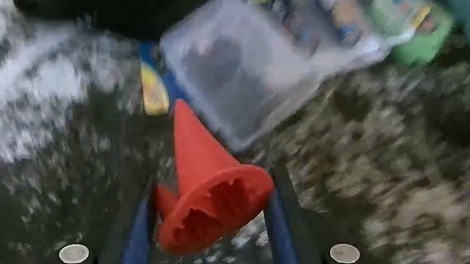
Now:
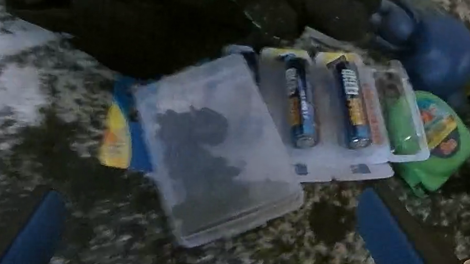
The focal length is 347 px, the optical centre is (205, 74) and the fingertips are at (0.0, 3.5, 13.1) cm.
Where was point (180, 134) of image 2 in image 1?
[205, 65]
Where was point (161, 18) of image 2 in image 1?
out of view
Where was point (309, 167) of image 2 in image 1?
[317, 68]
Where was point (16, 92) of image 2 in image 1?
[56, 81]
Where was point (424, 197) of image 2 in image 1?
[424, 71]
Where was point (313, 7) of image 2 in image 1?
out of view
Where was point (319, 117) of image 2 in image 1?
[311, 29]
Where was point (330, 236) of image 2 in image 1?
[357, 115]
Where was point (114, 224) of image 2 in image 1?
[172, 154]
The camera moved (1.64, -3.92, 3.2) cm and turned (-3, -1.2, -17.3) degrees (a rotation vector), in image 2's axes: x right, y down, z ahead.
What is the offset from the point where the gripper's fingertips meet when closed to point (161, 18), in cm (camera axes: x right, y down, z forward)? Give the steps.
Match in image 1: out of view, so can't triangulate
Estimated depth: about 15.7 cm
Right of the camera = (x - centre x) * depth / focal length = (161 - 205) * 15.7 / 347 = -2.0 cm
Down from the camera = (y - centre y) * depth / focal length = (18 - 74) * 15.7 / 347 = -2.5 cm
From the fingertips = (right, down, depth) - fingertips = (-2.0, -2.5, 15.7) - (0.0, 3.5, 13.1) = (-2.0, -6.0, 2.6) cm
Would closing now pinch that exact spot? no
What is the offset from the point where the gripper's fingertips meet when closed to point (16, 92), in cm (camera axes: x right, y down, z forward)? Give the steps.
Match in image 1: (56, 81)
Lens distortion: too large to triangulate
Estimated depth: about 15.2 cm
Right of the camera: about -9.2 cm
Down from the camera: about 0.9 cm
From the fingertips = (right, down, depth) - fingertips = (-9.2, 0.9, 15.2) - (0.0, 3.5, 13.1) = (-9.2, -2.6, 2.1) cm
Would closing now pinch that exact spot? no
